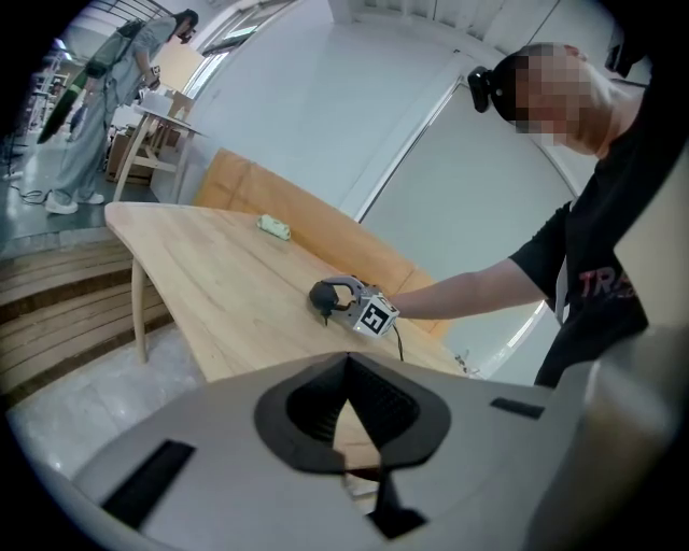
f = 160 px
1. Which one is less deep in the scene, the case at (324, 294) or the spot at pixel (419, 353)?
The case at (324, 294)
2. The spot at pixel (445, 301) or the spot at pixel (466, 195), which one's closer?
The spot at pixel (445, 301)
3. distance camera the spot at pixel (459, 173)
Approximately 81.0 centimeters
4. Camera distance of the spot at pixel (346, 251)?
Approximately 84.0 centimeters
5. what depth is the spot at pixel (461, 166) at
Approximately 79.6 centimeters
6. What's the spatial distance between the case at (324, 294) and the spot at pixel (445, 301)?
Approximately 30.3 centimeters
